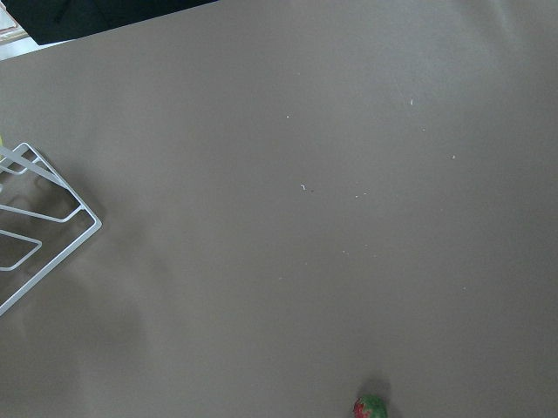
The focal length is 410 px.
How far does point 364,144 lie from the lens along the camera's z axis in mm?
465

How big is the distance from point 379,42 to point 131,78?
303 millimetres

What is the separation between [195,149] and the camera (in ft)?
1.523

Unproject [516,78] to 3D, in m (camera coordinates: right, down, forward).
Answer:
(0.283, -0.159, 0.483)

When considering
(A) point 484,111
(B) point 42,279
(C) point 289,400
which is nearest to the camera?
(C) point 289,400

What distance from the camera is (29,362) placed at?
0.413 metres

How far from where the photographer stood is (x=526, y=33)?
49.7 cm

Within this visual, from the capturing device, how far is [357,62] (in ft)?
1.602

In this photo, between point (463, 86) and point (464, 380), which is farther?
point (463, 86)

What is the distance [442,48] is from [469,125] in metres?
0.104

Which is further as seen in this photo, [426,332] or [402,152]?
[402,152]

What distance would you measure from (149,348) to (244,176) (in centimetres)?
20.8

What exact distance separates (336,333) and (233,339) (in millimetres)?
107

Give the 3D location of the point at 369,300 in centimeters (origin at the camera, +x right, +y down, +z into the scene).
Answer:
(9.4, 9.3, 42.6)

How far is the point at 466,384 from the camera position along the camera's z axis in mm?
407

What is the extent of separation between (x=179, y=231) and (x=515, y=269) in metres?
0.364

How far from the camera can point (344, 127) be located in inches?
18.48

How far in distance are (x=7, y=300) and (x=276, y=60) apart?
0.399 metres

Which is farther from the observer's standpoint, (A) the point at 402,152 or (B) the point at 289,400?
(A) the point at 402,152

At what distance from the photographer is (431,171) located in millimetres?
457

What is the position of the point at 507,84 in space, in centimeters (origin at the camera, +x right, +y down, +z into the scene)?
(27.2, -15.1, 48.1)

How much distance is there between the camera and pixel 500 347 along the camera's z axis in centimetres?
41.4

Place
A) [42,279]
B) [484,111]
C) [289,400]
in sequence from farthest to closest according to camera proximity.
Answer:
1. [484,111]
2. [42,279]
3. [289,400]
